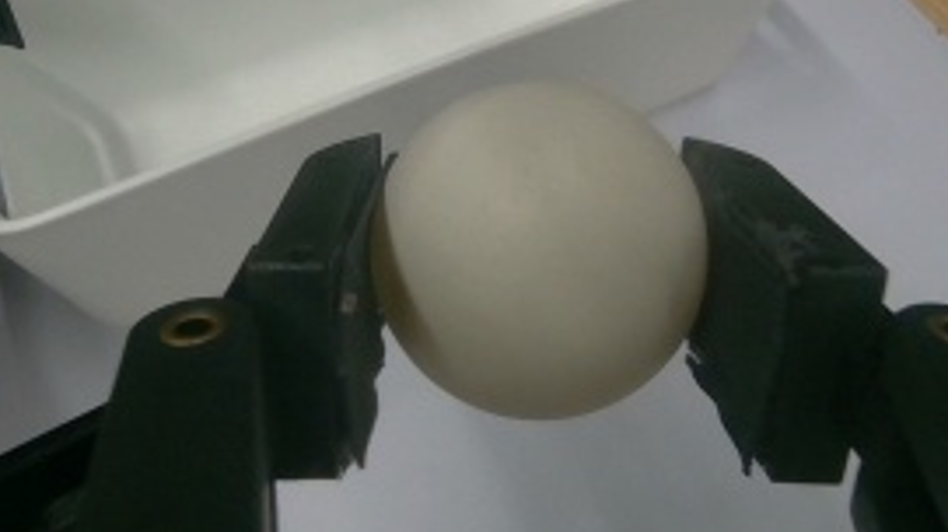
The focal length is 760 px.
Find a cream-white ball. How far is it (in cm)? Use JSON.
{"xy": [540, 246], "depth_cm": 8.0}
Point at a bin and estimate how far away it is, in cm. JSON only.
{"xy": [292, 5], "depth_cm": 29.2}
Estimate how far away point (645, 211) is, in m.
0.084
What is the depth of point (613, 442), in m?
0.251
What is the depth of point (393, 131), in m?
0.225
